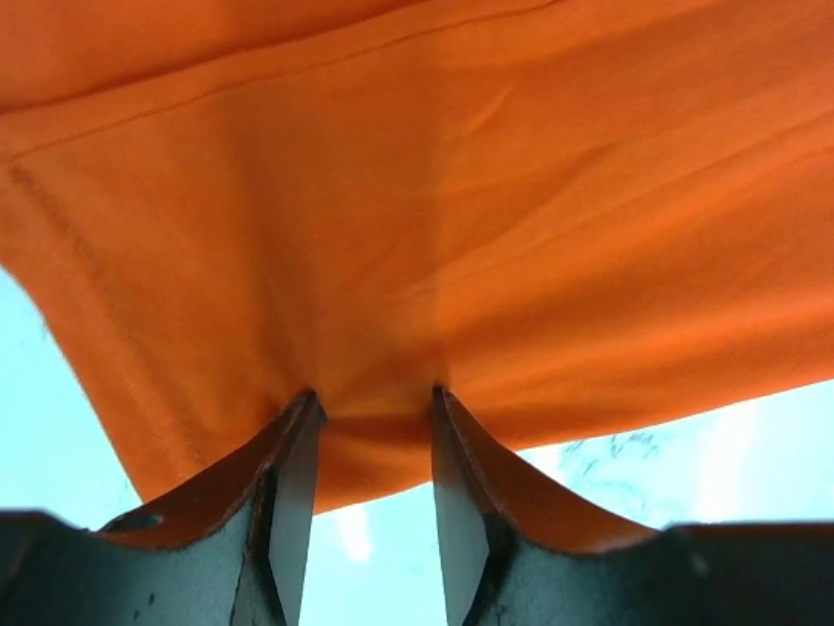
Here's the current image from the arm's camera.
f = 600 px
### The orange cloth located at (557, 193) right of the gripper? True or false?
true

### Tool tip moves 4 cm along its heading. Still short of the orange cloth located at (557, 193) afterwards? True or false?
false

